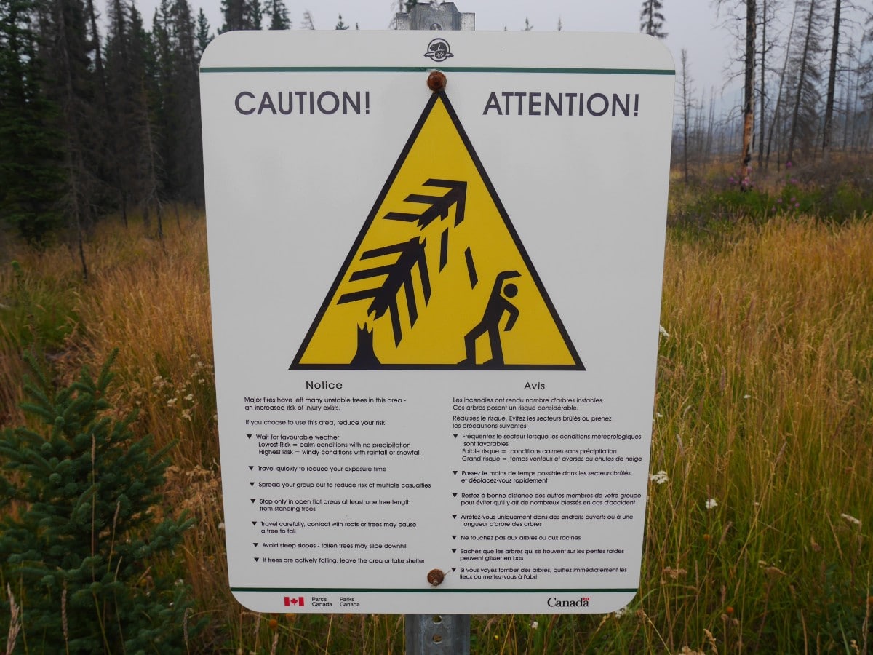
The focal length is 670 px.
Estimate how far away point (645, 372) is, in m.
0.649
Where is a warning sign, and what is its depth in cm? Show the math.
Location: (436, 314)
Edges: (432, 610), (441, 34)
Apparent span = √((441 - 432)² + (610 - 34)²) = 576 px
Physical span ≈ 55.0 cm
Depth = focal length · physical span / apparent span = 670 · 55.0 / 576 = 64.0 cm
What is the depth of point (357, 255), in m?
0.629
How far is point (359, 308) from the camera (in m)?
0.633
